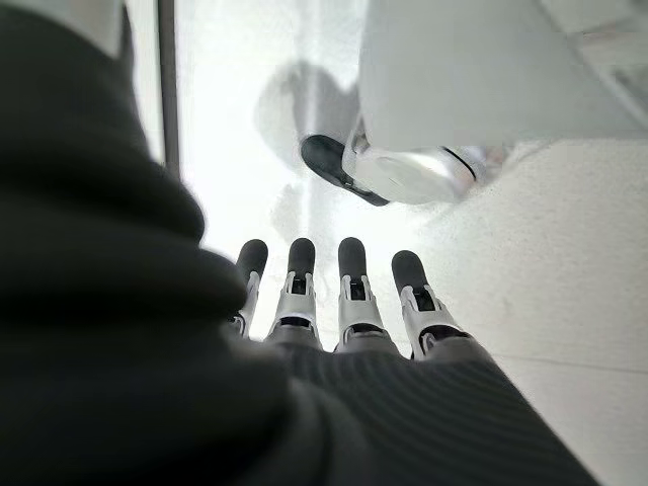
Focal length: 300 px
From the lens, the spot at <395, 319> is about 500 millimeters away.
The distance between the lens and the spot at <308, 122> is 459 millimeters.
The distance from the camera to the spot at <567, 231> is 427 millimeters.
Seen from the camera, the spot at <265, 140> lies at a depth of 474 millimeters.
The spot at <323, 212> is at a depth of 485 millimeters.
Measured from the camera, the spot at <582, 346> is 454 millimeters away.
